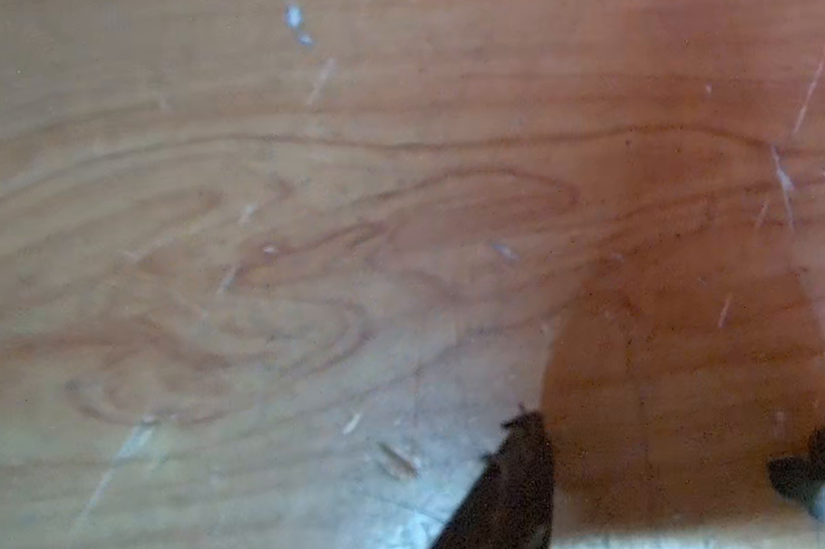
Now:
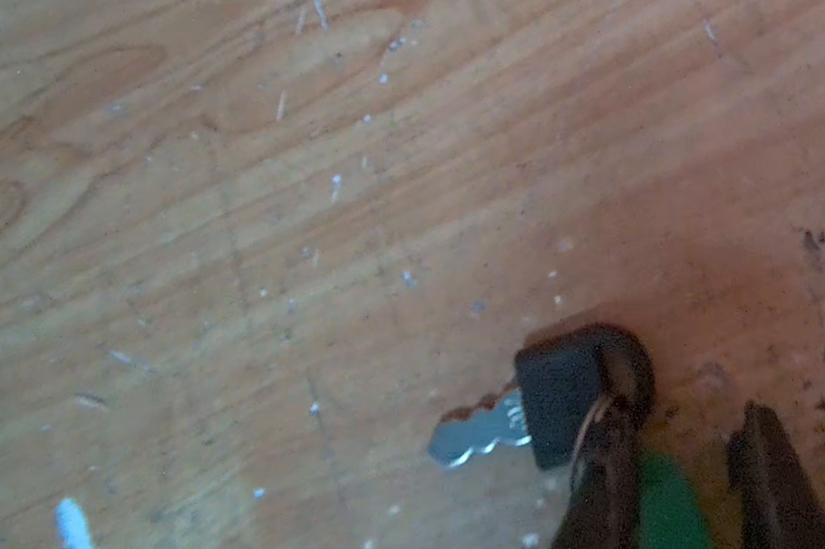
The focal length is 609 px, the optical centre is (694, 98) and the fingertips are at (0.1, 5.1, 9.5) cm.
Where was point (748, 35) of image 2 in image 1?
out of view
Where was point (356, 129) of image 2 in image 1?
[812, 364]
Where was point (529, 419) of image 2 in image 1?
out of view
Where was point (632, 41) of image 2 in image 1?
out of view
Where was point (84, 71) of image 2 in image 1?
[459, 187]
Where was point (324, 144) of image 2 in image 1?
[770, 370]
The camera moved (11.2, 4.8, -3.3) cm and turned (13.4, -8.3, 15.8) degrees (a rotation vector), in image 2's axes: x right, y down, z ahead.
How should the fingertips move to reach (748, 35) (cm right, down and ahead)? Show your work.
Match in image 1: out of view, so can't triangulate
Estimated depth ~ 11.2 cm
Right of the camera = (x - centre x) * depth / focal length = (748 - 694) * 11.2 / 609 = 1.0 cm
Down from the camera = (y - centre y) * depth / focal length = (35 - 98) * 11.2 / 609 = -1.2 cm
Offset = (right, down, depth) - fingertips = (1.0, -1.2, 11.2) - (0.1, 5.1, 9.5) = (0.9, -6.3, 1.7) cm
Between the fingers? no
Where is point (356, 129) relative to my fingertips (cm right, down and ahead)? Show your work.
Match in image 1: (812, 364)
Lens distortion: small
With the camera's turn undone = (812, 364) rotated by (-13.4, 8.3, -15.8) degrees = (1036, 508)
Parallax in x = 1036 - 356 = 680 px
Pixels from centre = 1036 - 694 = 342 px
Depth = (focal length * move right - pixels from centre * move ahead) / parallax = (609 * 11.2 - 342 * (-3.3)) / 680 = (6820.8 - (-1128.6)) / 680 = 7949.4 / 680 = 11.7 cm
Right of the camera = (x - centre x) * depth / focal length = (356 - 694) * 11.7 / 609 = -6.5 cm
Down from the camera = (y - centre y) * depth / focal length = (129 - 98) * 11.7 / 609 = 0.6 cm
Offset = (right, down, depth) - fingertips = (-6.5, 0.6, 11.7) - (0.1, 5.1, 9.5) = (-6.6, -4.5, 2.2) cm
Between the fingers? no
